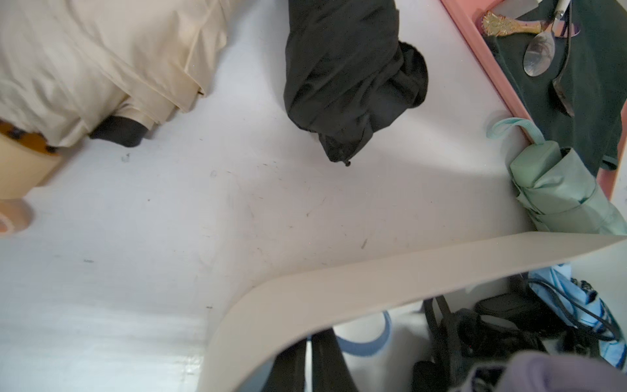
What's the camera depth reading for the spot at pixel (x=389, y=21)?
11.0cm
What's the camera depth reading for the spot at pixel (x=367, y=334)?
16.7cm
What's the camera depth reading for the spot at pixel (x=268, y=114)?
14.6cm
